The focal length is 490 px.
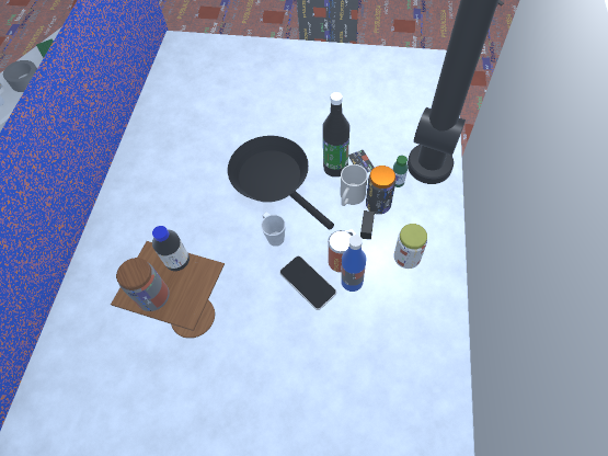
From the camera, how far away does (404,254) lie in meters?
1.248

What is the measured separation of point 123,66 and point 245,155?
47.8cm

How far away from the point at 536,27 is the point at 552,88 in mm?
275

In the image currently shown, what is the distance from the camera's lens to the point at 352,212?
1412 mm

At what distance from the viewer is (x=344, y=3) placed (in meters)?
2.425

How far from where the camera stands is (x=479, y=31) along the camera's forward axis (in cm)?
105.4

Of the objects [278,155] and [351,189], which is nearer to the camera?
[351,189]

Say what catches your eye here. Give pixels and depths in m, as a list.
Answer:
- bottle [170, 248]: 1.025 m
- jar [410, 246]: 1.206 m
- can [337, 249]: 1.219 m
- phone [308, 283]: 1.301 m

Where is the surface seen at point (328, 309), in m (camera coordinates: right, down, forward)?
(0.063, 0.211, 1.271)

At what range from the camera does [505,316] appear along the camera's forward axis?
1.426m

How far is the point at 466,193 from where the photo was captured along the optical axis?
210.0 cm

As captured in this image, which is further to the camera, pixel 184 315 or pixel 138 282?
pixel 184 315

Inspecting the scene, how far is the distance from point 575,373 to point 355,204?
0.710 m

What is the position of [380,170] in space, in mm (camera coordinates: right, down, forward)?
(207, -155, 1302)

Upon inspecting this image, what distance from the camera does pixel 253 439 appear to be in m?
1.130

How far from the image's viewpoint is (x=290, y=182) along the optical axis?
147.0cm

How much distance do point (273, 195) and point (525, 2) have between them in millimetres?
991
